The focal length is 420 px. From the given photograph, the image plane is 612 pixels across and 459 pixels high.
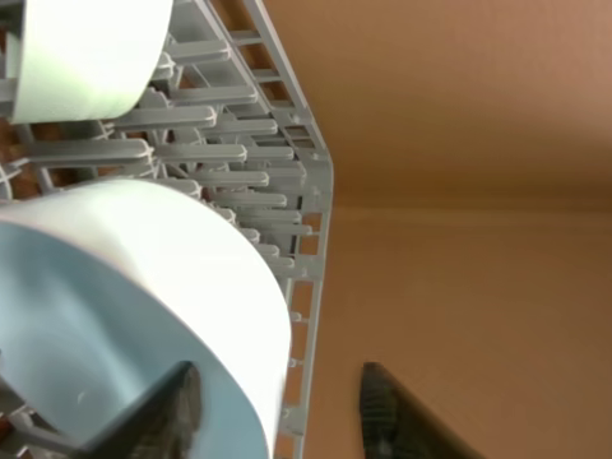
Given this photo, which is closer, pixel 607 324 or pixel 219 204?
pixel 219 204

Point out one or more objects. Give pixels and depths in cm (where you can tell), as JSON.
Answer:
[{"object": "pale-blue round bowl", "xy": [116, 318]}, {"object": "mint bowl", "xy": [83, 51], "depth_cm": 13.3}]

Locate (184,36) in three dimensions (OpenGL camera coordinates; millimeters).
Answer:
(-94, 150, -313)

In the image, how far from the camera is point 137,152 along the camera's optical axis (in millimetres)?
201

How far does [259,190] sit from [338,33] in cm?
22.4

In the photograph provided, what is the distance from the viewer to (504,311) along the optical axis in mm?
672

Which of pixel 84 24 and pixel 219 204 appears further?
pixel 219 204

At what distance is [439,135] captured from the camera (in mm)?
528

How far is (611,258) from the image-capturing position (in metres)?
0.659

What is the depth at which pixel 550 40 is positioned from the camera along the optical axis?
0.365 m

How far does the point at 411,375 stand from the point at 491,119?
41.0 centimetres

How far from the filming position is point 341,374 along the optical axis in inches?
27.57

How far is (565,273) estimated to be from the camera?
0.667 metres

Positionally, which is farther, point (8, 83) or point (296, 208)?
point (296, 208)

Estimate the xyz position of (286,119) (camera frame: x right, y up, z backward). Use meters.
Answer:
(-0.023, 0.123, -0.462)

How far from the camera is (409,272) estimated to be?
0.724 m

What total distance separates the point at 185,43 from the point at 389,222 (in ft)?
1.760

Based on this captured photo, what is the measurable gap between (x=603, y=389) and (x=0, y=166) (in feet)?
2.478
